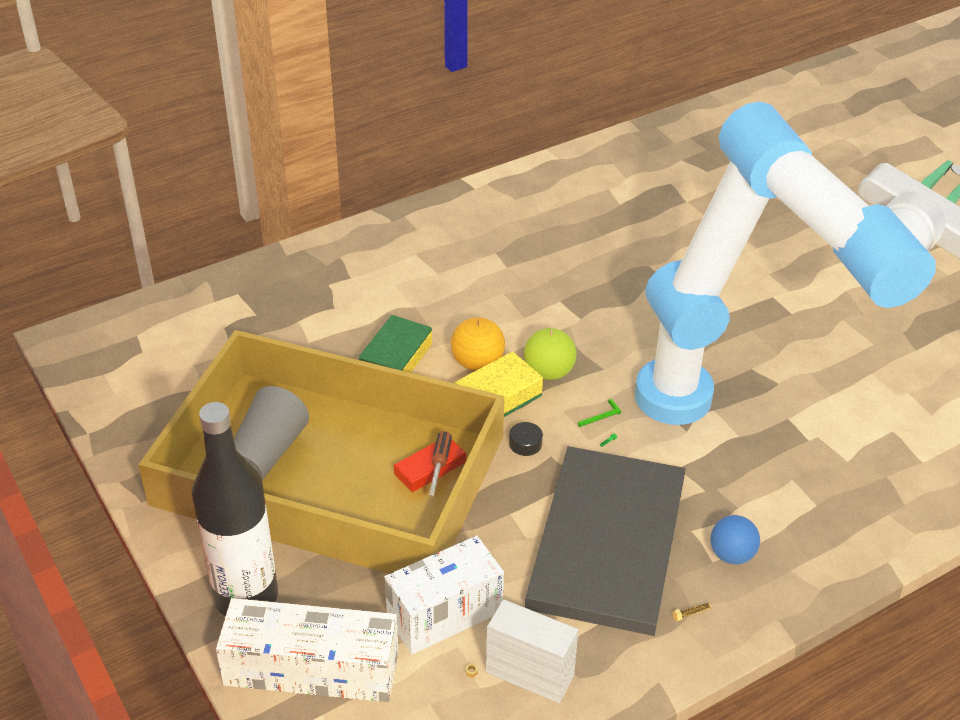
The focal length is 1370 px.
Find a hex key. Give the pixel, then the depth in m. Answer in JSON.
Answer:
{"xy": [602, 415], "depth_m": 1.816}

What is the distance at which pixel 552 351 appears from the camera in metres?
1.829

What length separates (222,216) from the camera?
3301 millimetres

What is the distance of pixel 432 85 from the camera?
3.744 meters

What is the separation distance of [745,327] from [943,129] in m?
0.660

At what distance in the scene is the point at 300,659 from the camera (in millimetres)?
1460

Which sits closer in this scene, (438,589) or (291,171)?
(438,589)

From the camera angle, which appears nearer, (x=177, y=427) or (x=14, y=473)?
(x=177, y=427)

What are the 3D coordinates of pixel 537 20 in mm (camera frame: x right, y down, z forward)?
(169, -996, 4011)

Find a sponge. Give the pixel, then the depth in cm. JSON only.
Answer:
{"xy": [507, 381], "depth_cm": 181.9}

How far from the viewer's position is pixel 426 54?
386.4 cm

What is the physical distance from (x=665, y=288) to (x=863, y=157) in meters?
0.733

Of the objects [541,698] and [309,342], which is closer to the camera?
[541,698]

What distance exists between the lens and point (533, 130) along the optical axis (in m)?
3.587

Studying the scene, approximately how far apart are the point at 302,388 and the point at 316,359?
0.067 meters

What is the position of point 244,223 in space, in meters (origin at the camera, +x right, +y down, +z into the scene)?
(-0.565, -0.328, 3.281)

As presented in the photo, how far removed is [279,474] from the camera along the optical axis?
5.702 ft

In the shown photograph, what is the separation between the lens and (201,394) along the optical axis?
1757mm

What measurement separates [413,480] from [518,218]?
591mm
